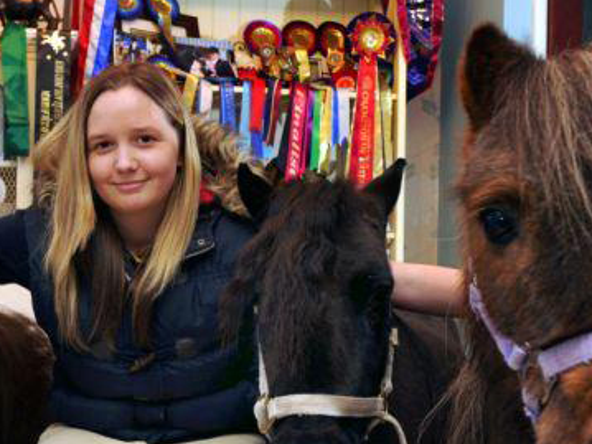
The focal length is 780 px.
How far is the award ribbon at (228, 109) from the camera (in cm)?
356.6
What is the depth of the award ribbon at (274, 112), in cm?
361.2
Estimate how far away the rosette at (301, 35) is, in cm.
381.4
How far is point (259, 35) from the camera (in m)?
3.805
